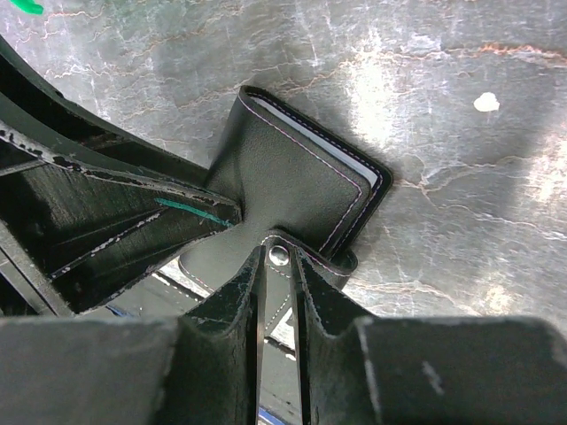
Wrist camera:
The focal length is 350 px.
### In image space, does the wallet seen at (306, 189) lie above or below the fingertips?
Above.

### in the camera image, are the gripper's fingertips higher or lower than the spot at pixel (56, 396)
Higher.

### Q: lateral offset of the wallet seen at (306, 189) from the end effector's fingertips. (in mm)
Right by 12 millimeters.

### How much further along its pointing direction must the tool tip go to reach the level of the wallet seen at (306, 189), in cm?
1.7 centimeters.

